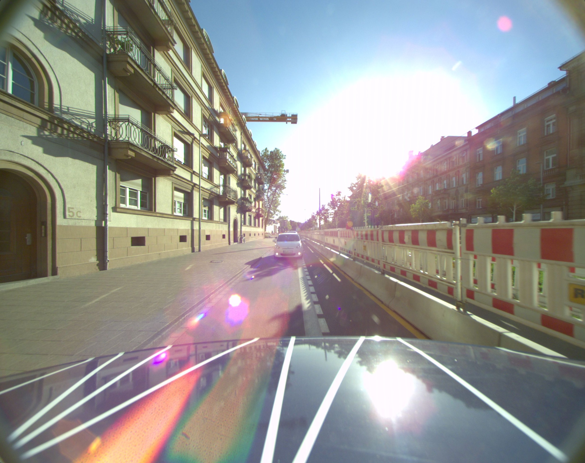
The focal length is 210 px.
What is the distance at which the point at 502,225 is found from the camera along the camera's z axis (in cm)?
2966

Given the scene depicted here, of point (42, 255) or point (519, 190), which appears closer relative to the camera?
point (42, 255)

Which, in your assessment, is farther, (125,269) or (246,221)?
(246,221)

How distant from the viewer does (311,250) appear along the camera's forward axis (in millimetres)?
17692

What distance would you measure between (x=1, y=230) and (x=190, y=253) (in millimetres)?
7713

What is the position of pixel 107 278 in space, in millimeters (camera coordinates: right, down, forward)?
(-6194, 1478, 6818)

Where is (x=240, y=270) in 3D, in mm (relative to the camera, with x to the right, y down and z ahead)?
(-2255, 1541, 8726)

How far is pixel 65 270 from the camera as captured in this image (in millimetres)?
6212

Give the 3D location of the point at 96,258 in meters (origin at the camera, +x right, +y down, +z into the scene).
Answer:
(-6.91, 0.85, 7.21)

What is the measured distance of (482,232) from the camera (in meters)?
31.7

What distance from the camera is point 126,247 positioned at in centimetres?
846

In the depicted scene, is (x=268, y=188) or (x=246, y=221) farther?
(x=268, y=188)

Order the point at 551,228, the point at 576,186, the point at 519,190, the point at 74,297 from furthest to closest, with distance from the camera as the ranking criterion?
the point at 551,228 → the point at 576,186 → the point at 519,190 → the point at 74,297

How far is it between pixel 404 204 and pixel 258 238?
134 ft

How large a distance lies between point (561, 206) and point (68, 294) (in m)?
38.9

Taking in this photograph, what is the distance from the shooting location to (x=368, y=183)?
1306 cm

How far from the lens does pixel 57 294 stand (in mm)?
5131

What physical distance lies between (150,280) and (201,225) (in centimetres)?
898

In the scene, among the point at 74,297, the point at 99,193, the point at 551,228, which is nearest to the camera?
the point at 74,297

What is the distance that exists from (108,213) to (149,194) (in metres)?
2.54

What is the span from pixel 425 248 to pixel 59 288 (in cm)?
894

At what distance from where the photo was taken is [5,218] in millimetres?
5207

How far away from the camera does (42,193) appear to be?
5.69 m
